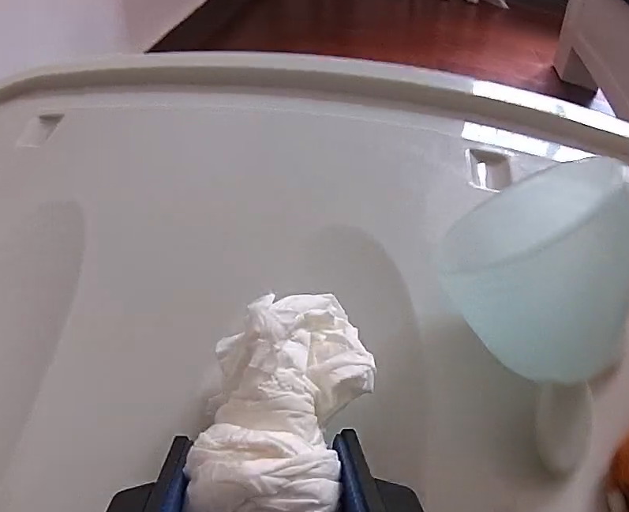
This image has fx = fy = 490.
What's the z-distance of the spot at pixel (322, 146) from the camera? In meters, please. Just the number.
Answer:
0.211
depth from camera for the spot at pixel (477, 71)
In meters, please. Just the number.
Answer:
1.128
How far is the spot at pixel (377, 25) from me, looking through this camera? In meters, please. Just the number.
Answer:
1.301
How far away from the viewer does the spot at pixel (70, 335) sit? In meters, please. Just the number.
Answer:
0.142
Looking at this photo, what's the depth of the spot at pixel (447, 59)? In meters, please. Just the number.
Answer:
1.163
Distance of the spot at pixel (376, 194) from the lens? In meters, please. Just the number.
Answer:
0.190
